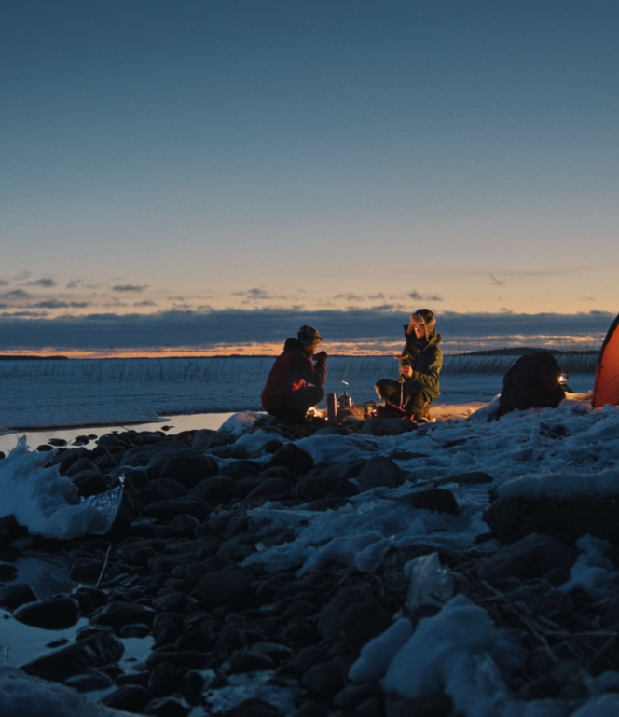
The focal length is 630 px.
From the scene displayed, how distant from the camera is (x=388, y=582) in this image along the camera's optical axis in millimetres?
3157

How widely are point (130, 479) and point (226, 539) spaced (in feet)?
5.46

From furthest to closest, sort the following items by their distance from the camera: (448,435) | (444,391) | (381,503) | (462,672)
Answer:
1. (444,391)
2. (448,435)
3. (381,503)
4. (462,672)

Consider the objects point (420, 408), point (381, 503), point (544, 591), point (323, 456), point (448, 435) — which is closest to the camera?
point (544, 591)

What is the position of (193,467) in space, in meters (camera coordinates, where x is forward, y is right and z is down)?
(6.07, -1.12, 1.06)

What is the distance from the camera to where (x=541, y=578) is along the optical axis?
2797 mm

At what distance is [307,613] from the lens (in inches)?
124

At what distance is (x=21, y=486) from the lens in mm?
5162

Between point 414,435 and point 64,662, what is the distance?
228 inches

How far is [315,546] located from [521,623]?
163 centimetres

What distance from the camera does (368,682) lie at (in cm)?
239

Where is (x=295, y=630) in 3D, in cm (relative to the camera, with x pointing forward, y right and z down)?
(295, -7, 128)

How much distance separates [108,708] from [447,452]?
4.69 metres

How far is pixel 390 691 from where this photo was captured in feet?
7.55

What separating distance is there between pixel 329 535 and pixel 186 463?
2504 mm

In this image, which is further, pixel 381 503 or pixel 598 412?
pixel 598 412

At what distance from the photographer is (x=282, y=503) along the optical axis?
201 inches

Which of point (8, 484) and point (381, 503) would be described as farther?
point (8, 484)

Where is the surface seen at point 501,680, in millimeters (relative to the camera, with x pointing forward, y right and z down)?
(2096, 637, 1071)

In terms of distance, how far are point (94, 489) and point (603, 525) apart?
407 cm

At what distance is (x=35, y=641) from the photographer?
10.1 feet

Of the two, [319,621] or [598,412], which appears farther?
[598,412]

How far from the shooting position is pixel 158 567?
401 centimetres
